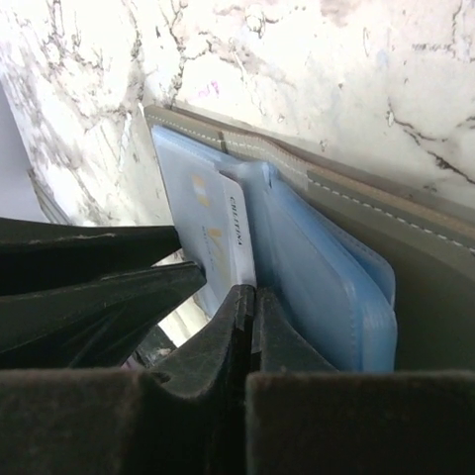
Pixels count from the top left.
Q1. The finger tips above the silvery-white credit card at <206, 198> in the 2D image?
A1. No.

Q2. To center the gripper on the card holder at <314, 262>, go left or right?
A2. Relative to my fingers, the card holder at <314, 262> is on my right.

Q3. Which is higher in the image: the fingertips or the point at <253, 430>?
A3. In the image, the fingertips appear higher than the point at <253, 430>.

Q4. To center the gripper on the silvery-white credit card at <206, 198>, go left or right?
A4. Relative to my fingers, the silvery-white credit card at <206, 198> is on my left.

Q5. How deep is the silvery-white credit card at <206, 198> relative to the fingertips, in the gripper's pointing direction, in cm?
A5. Measured along the approach axis, the fingertips are short of the silvery-white credit card at <206, 198> by 2.7 centimeters.

